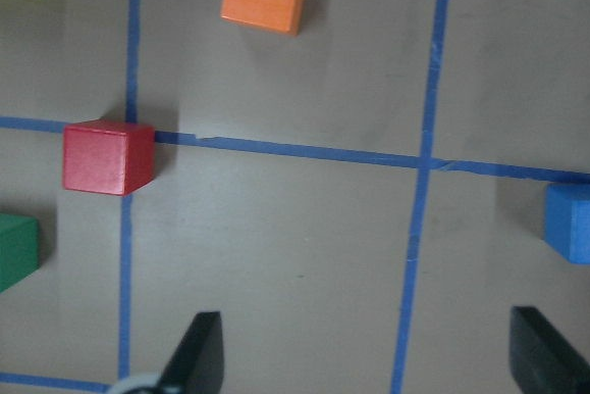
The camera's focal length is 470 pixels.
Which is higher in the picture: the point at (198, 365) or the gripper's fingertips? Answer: The gripper's fingertips.
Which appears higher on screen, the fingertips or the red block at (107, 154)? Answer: The red block at (107, 154).
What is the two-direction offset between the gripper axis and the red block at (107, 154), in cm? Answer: 17.5 cm to the left / 3.3 cm up.
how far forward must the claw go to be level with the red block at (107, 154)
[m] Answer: 0.192 m.
